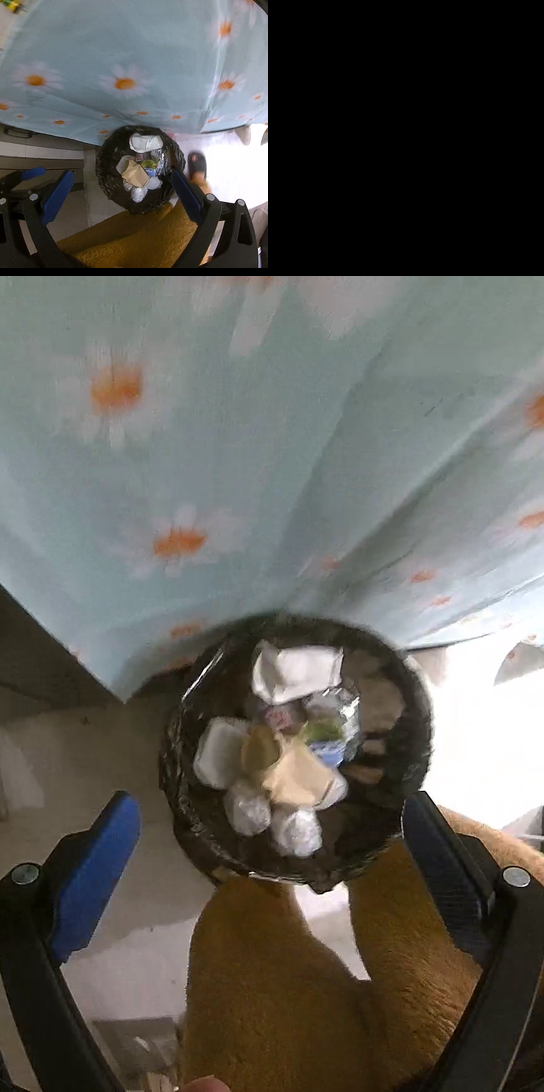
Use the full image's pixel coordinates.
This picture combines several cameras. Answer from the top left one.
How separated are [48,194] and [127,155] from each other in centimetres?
37.4

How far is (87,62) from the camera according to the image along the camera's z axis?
0.09m

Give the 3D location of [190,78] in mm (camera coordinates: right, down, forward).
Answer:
(62, -60, 118)

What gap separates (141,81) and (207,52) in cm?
7.4

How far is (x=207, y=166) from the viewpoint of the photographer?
71.0 centimetres

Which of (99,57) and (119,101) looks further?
(119,101)

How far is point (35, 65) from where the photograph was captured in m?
0.07

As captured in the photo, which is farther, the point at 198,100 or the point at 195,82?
the point at 198,100

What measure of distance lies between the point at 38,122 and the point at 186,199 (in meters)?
0.28

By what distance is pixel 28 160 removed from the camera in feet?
1.84

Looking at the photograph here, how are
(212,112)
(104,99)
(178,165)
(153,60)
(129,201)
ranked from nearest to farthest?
(153,60) → (104,99) → (212,112) → (178,165) → (129,201)

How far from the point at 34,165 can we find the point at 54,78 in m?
0.78

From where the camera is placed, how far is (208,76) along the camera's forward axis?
4.42 inches

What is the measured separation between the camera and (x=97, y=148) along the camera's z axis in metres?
1.01

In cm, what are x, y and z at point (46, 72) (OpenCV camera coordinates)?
(-7.9, -5.8, 8.6)

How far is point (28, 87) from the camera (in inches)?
3.86

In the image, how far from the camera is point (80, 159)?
999mm
